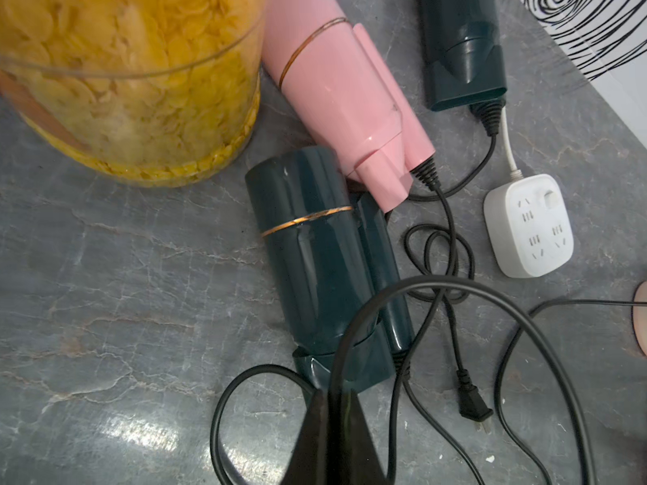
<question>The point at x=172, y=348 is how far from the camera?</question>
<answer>7.4 inches</answer>
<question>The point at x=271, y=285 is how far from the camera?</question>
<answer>8.4 inches</answer>
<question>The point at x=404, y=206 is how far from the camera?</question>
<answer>10.4 inches</answer>
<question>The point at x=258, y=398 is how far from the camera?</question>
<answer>7.9 inches</answer>
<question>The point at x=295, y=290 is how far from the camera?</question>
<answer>6.6 inches</answer>
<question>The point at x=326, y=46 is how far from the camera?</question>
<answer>7.0 inches</answer>
